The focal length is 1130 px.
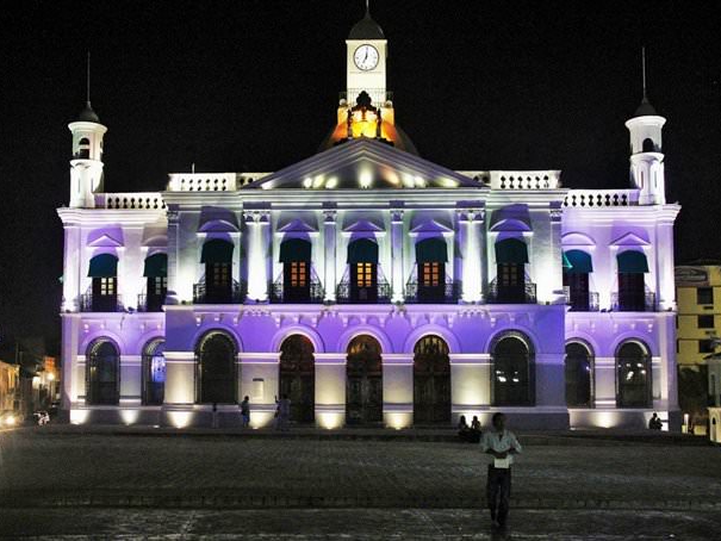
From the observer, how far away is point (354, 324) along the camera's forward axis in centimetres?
4203

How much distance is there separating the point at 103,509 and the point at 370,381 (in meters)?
26.6

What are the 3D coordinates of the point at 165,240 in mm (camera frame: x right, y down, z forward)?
(-7831, -1218, 45387)

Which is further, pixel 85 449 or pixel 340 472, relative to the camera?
pixel 85 449

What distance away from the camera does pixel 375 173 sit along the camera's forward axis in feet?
141

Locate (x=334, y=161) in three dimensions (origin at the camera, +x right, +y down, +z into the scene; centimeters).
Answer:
(-99, -412, 4281)

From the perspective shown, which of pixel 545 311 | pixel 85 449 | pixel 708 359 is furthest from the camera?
pixel 708 359

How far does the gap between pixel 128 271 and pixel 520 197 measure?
15.9 meters

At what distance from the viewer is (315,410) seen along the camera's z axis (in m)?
42.1

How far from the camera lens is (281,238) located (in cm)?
4272

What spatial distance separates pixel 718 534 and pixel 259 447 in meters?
18.0

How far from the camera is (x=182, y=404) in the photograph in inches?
1672

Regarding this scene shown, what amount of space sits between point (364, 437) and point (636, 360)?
13.7 m

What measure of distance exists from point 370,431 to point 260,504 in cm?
2138

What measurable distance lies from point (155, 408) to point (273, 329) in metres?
6.30

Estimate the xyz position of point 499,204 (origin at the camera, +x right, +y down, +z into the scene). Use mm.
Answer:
(5306, -2517, 43085)

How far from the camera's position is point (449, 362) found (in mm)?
41995

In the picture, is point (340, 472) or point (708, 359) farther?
point (708, 359)

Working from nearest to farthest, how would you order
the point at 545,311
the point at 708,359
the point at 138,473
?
the point at 138,473
the point at 545,311
the point at 708,359

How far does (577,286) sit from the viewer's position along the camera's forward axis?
4471 cm

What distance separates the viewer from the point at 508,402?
42.0 m

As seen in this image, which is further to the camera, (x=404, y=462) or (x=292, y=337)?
(x=292, y=337)

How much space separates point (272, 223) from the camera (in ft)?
141
